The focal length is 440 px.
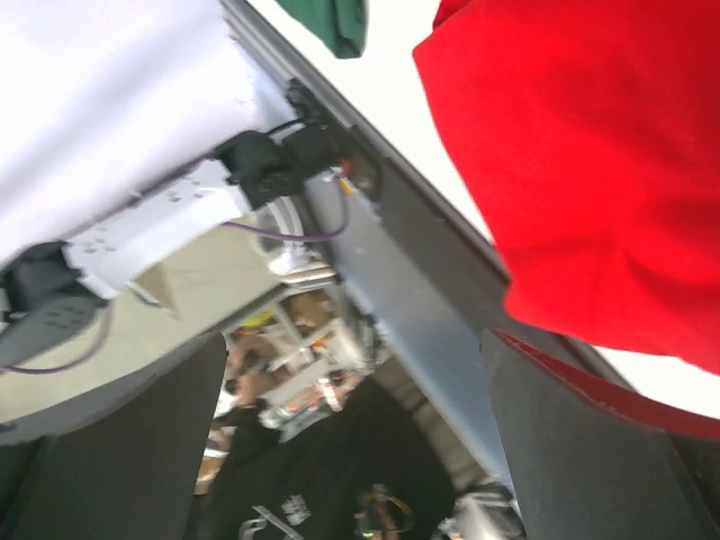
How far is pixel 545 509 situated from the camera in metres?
0.10

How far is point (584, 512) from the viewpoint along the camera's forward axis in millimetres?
87

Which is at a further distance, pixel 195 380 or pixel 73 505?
pixel 195 380

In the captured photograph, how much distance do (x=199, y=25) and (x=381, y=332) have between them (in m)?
0.73

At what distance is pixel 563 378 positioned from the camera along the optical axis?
0.10 meters

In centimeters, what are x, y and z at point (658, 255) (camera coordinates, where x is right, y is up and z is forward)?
(13.3, 0.9, 19.4)

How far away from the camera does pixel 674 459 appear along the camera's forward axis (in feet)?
0.21

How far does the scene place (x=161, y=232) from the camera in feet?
1.61

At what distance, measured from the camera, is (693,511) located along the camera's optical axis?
6.0 centimetres

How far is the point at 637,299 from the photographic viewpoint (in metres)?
0.21

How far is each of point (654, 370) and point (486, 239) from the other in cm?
17.0

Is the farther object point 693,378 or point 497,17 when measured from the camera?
point 693,378

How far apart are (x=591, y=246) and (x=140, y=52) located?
2.344 ft

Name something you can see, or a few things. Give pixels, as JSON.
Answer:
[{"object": "bright red t-shirt", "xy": [596, 147]}]

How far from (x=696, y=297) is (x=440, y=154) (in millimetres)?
252

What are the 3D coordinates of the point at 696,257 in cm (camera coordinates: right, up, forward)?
(13.9, 0.8, 17.9)

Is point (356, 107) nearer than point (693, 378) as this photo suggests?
No

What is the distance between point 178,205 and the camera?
19.14 inches
